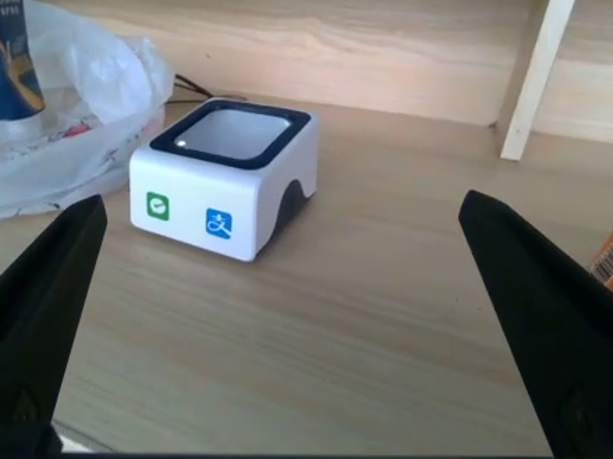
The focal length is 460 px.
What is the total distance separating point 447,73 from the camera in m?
0.540

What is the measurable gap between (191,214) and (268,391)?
122 millimetres

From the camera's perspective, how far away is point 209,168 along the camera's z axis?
0.866 ft

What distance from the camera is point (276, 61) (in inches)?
23.31

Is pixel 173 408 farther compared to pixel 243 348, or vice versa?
pixel 243 348

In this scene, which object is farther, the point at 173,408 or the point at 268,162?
the point at 268,162

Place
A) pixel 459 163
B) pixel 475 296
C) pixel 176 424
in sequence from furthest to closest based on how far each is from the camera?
pixel 459 163 > pixel 475 296 > pixel 176 424

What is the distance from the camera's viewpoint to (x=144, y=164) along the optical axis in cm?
27.8

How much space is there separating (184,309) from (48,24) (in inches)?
15.33

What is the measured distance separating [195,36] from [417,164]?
36.9 centimetres

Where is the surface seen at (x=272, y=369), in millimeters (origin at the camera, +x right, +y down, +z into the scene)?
(-17, 66, 213)

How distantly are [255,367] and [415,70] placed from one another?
44.6 cm

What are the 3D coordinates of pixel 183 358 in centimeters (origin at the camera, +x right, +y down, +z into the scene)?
(-6.0, 6.2, 21.3)

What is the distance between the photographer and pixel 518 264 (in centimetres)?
10.4

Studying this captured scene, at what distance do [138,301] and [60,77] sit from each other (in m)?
0.348

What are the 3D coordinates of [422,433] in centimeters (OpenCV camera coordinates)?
(4.7, 8.4, 19.3)

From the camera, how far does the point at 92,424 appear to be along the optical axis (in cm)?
17.9

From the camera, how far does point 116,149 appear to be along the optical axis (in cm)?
35.9

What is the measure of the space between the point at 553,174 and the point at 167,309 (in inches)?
14.21

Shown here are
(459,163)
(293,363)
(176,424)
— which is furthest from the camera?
(459,163)

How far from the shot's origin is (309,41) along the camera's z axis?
567 mm

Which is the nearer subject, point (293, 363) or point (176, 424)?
point (176, 424)

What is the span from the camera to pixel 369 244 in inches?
12.20
